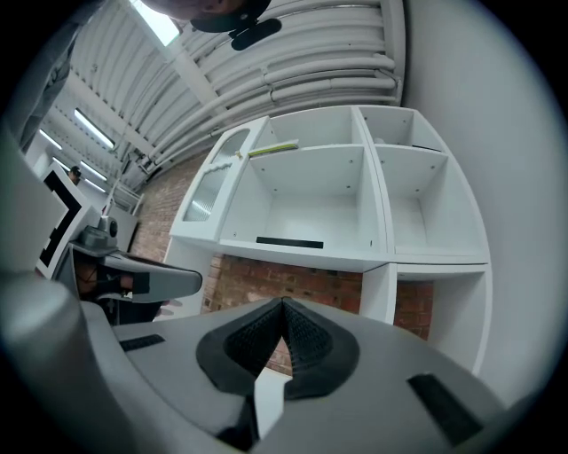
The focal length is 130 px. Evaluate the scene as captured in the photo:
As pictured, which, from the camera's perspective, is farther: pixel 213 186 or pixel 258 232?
pixel 258 232

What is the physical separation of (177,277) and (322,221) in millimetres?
503

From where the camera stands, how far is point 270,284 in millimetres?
570

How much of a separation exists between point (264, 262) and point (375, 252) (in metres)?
0.480

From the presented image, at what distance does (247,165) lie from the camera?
0.441 meters

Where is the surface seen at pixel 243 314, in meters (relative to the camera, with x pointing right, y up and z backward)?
(-0.028, -0.056, -0.078)

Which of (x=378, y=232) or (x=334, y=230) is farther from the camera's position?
(x=334, y=230)

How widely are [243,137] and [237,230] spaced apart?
438 mm

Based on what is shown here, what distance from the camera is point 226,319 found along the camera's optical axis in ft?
0.223

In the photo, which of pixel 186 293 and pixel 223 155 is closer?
pixel 186 293

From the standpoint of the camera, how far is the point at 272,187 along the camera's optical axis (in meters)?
0.585

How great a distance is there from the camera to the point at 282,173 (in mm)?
490

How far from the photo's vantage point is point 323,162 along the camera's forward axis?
408 millimetres

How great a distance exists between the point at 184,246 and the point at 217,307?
363mm

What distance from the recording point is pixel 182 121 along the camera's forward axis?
133.5cm

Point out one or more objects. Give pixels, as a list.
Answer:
- dark strip [290,243]

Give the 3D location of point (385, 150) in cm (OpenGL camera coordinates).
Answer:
(28.9, 23.1, -30.2)

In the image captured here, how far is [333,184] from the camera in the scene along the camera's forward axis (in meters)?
0.499
